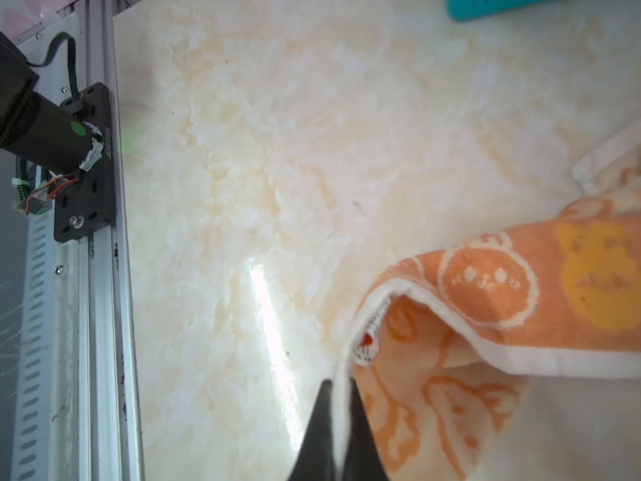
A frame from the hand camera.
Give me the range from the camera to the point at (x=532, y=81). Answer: Around 22.0 cm.
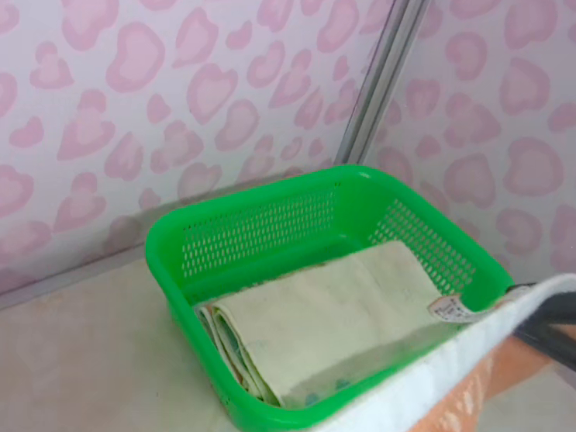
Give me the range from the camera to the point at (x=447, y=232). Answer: Around 70.0 cm.
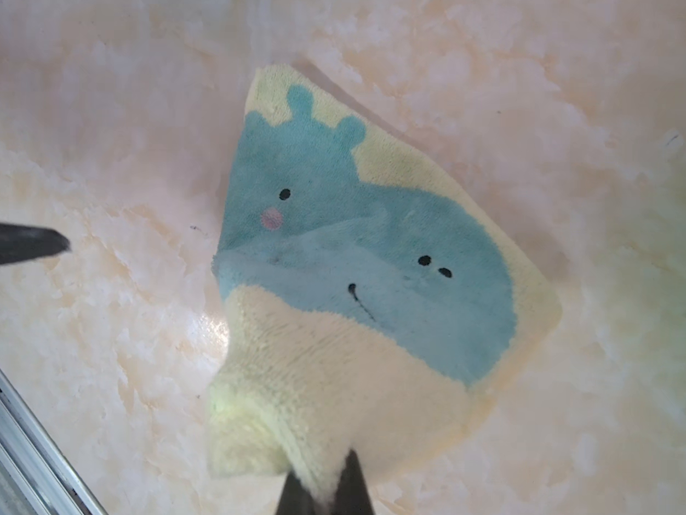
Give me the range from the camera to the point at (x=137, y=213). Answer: Around 30.5 cm.
